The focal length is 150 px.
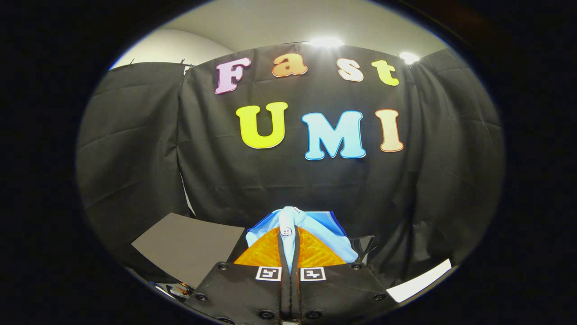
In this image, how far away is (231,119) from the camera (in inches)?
30.48

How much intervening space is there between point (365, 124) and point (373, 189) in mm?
437

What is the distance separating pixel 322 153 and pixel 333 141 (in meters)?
0.098

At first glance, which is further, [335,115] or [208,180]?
[208,180]

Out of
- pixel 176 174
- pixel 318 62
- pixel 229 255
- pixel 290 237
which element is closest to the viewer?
pixel 290 237

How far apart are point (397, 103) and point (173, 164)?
148.2cm

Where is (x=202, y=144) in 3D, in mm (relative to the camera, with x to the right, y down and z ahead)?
(-567, -152, 772)

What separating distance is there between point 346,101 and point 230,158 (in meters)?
0.764

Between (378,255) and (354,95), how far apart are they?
140.5 cm

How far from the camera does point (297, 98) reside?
0.717 metres

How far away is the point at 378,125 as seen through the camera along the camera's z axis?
67.6 cm

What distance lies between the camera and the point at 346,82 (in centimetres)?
64.4

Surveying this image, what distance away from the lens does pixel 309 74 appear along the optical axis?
66.5cm

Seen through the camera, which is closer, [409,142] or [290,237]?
[290,237]

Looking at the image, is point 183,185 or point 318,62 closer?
point 318,62

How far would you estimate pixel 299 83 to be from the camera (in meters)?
0.692

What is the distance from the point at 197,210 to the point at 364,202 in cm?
114.0

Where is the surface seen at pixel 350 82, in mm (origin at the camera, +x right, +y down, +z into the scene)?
(329, -535, 641)

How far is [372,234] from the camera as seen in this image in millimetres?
857

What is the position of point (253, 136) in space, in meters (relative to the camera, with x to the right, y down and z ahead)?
(-0.223, -0.189, 0.795)

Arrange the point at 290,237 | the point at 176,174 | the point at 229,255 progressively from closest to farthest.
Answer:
the point at 290,237 < the point at 229,255 < the point at 176,174

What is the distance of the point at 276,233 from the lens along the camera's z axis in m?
0.119

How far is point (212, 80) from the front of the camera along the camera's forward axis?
0.687 m
